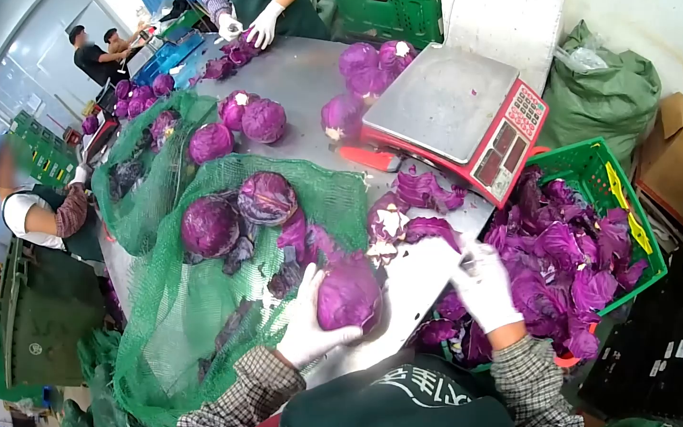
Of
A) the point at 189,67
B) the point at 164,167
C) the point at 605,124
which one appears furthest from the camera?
the point at 189,67

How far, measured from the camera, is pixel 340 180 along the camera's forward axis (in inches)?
22.32

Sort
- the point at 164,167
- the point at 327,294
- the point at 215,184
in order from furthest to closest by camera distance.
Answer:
the point at 164,167, the point at 215,184, the point at 327,294

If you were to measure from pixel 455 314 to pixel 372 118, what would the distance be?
398 mm

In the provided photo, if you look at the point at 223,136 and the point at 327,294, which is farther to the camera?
the point at 223,136

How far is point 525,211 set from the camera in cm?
53.8

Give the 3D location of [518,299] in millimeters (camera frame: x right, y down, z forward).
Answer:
(319, 152, 438)

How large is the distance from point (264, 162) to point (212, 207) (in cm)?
16.2

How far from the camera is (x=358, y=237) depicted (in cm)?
53.2

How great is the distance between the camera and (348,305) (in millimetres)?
396

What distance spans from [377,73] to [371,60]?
0.081m

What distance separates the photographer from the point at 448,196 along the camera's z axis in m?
0.525

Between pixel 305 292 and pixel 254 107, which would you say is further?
pixel 254 107

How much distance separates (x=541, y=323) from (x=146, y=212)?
0.931 meters

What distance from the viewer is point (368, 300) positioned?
0.402 m

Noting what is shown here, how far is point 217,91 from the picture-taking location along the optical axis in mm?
989

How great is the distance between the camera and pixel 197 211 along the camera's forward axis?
0.542m

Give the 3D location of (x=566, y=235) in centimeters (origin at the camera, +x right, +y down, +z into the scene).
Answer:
(44.5, 3.4, 45.4)

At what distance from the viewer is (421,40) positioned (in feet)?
3.863

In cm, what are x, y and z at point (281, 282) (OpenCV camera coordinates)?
(-11.9, 13.3, 55.7)

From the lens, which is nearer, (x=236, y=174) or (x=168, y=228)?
(x=168, y=228)

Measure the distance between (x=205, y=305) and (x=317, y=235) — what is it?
0.323 m

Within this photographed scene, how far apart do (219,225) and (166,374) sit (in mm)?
354
